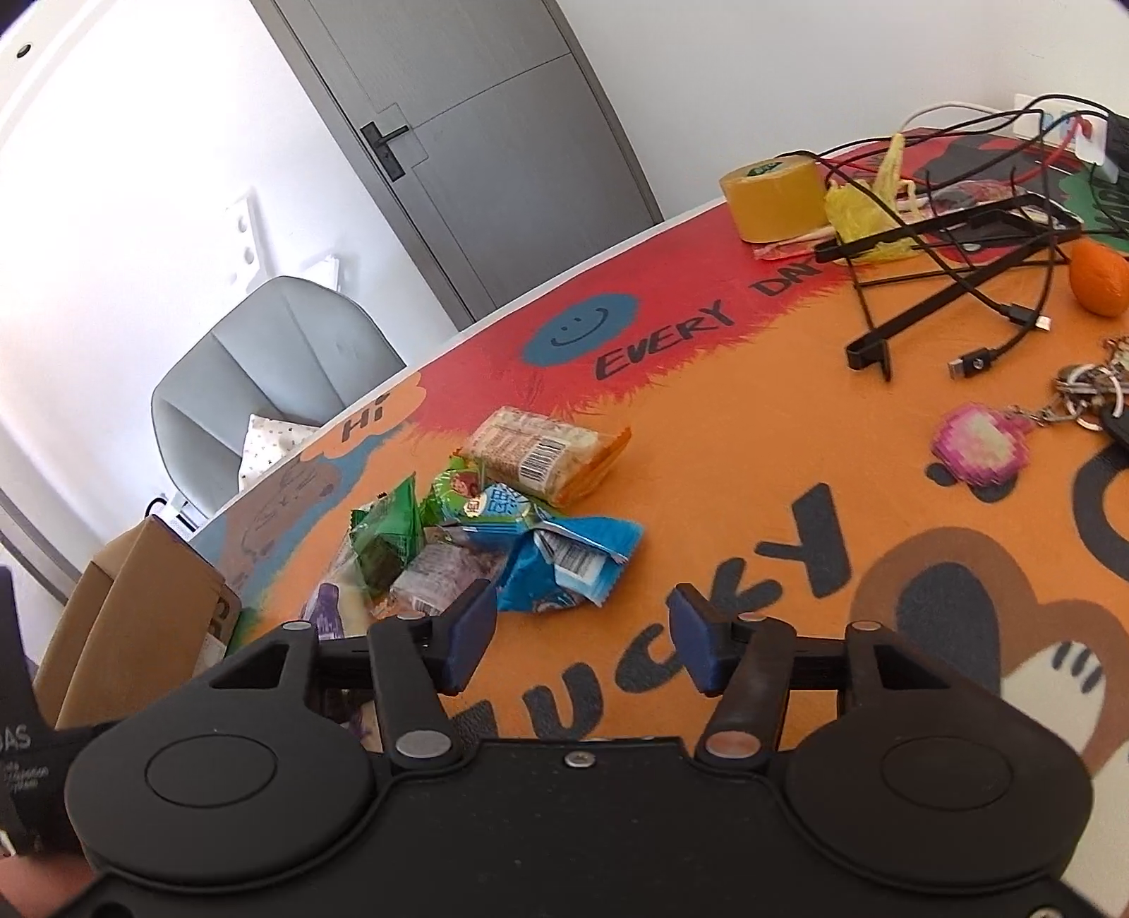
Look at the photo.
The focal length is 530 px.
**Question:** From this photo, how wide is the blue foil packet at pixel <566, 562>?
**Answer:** 4.7 centimetres

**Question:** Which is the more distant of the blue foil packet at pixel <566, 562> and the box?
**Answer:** the box

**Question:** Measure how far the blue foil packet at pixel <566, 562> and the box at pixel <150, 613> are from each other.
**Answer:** 27.4 centimetres

